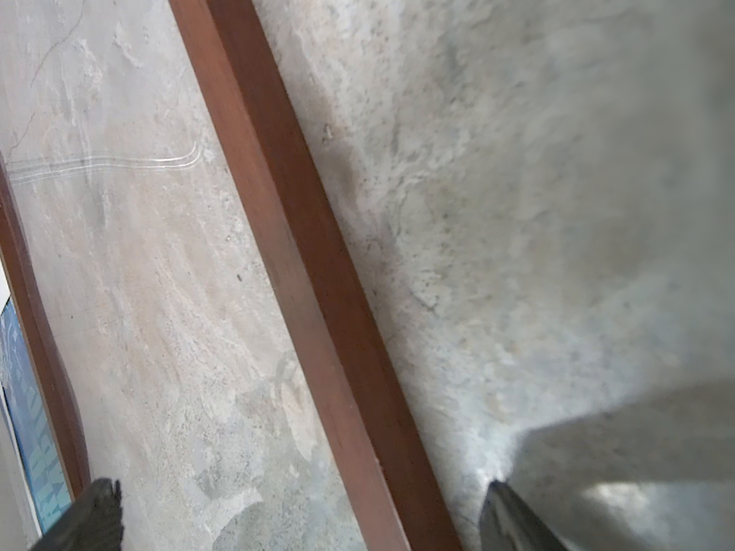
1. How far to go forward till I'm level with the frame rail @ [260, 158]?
Roughly 5.1cm.
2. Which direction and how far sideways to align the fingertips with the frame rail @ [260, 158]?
Left by 1.0cm.
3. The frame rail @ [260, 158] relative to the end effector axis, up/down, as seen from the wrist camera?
Up by 5.3cm.
